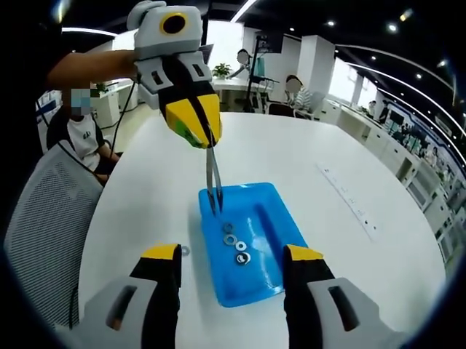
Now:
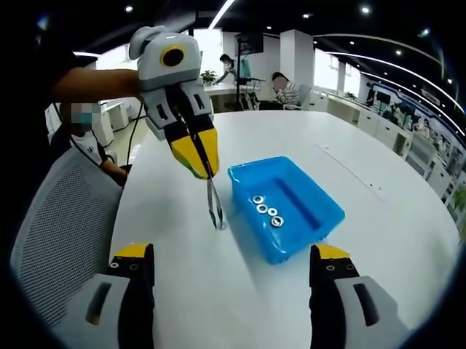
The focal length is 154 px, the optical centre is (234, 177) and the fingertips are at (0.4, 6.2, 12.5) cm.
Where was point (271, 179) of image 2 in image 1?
[251, 205]
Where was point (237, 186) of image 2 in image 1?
[205, 213]
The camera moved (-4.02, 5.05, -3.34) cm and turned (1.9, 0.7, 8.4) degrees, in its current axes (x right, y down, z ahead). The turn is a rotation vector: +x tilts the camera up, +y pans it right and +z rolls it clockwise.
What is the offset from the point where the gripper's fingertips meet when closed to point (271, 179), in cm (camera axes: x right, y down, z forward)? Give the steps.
Same point in image 1: (251, 205)
Lens distortion: small
Without the rotation = (251, 205) rotated by (-1.9, -0.7, -8.4) degrees = (254, 208)
Disparity in y = 208 - 179 = 29 px
Pixels from centre = 208 - 177 = 31 px
Depth = (focal length · move down - pixels from centre · move ahead) / disparity = (154 · 5.05 - 31 · (-3.34)) / 29 = (777.7 - (-103.54)) / 29 = 881.24 / 29 = 30.4 cm
Right of the camera ≈ 7.6 cm
Down from the camera ≈ 0.4 cm
From the fingertips = (right, down, depth) - fingertips = (7.6, 0.4, 30.4) - (0.4, 6.2, 12.5) = (7.2, -5.8, 17.9) cm
Between the fingers? no
